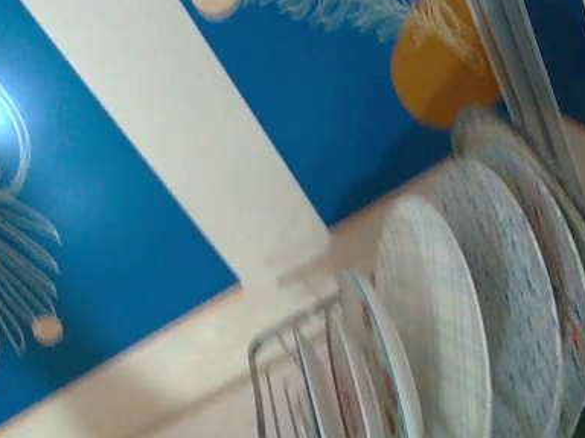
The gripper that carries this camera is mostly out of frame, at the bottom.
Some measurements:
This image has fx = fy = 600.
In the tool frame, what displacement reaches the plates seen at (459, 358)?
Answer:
right: 13.7 cm, then down: 22.6 cm, then forward: 28.9 cm
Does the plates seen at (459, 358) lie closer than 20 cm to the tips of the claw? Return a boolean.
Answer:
false
